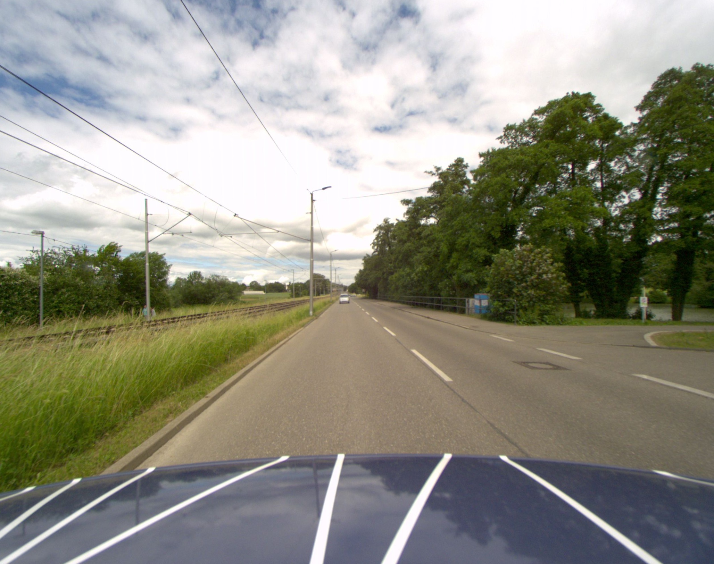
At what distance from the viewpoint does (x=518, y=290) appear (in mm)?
17903

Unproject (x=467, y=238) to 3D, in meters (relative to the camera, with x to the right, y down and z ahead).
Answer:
(7.60, -2.97, 22.55)

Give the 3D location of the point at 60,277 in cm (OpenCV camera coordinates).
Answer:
(-2185, -29, 2224)

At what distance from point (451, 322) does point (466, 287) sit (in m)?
7.44

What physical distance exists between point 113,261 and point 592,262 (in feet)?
135

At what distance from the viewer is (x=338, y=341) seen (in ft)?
36.4

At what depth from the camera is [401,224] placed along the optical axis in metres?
34.6

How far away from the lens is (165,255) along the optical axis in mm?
33673

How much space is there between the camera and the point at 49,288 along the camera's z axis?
21.0 m

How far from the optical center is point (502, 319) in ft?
54.4

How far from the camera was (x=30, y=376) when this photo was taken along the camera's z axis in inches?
141

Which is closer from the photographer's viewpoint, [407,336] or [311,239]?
[407,336]

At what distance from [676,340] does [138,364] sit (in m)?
15.6

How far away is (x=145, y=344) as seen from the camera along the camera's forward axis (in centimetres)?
469

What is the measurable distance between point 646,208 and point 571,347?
17556 mm

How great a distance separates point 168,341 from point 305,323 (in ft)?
38.1

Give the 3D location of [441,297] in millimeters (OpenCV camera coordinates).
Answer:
(7019, 1383, 26821)

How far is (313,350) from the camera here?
9331 millimetres

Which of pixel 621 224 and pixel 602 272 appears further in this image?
pixel 621 224

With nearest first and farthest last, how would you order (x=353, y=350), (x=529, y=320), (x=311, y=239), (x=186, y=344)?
(x=186, y=344), (x=353, y=350), (x=529, y=320), (x=311, y=239)

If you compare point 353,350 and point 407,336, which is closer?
point 353,350

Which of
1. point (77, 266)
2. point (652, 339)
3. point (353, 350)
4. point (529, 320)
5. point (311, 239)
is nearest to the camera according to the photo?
point (353, 350)

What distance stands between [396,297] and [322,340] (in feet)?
131
